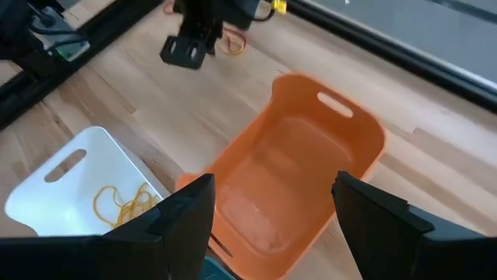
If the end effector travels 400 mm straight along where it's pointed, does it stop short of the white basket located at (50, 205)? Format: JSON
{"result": false}
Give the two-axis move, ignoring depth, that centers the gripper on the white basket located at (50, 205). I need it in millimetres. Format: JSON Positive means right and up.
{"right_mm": -277, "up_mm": -139}
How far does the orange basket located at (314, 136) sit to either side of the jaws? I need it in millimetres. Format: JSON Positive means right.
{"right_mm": 71}
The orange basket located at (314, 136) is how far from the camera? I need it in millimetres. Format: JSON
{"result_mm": 343}
